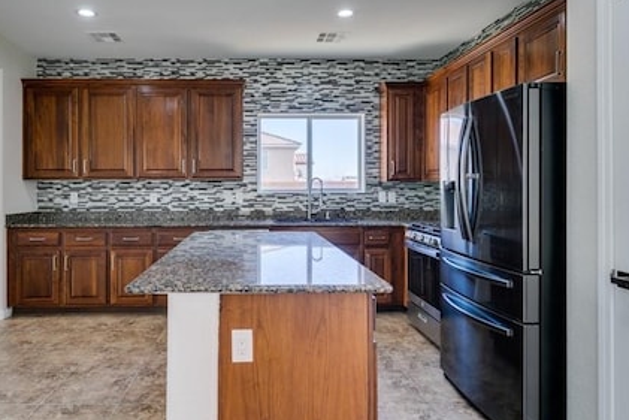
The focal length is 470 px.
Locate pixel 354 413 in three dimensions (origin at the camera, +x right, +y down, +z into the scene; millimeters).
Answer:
(145, 785, 1915)

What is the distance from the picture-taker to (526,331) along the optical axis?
2.39 m

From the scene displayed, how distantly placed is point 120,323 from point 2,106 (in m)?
2.36

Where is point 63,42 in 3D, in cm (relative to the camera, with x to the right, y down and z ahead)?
(-244, -163, 423)

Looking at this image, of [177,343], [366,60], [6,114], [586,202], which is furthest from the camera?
[366,60]

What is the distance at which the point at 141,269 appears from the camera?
4528mm

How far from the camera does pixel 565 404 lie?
7.88 feet

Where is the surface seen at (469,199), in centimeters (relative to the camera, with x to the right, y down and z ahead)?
(86, -7, 278)

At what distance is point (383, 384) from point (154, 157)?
3.15 metres

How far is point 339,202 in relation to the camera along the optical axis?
212 inches

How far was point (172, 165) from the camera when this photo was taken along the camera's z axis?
4810 mm

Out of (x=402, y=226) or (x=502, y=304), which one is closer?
(x=502, y=304)

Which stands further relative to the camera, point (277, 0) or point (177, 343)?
point (277, 0)

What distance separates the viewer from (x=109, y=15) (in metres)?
3.57

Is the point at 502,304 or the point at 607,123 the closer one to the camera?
the point at 607,123

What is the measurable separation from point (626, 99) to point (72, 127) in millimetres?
4612

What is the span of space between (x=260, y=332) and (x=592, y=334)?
1.38 m

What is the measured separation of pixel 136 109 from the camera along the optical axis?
4.71 metres

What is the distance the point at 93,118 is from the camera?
15.3 feet

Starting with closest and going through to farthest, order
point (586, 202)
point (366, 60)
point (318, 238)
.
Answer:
point (586, 202)
point (318, 238)
point (366, 60)

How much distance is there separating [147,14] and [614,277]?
346 cm

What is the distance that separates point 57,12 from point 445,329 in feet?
12.2

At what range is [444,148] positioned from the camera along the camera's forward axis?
322cm
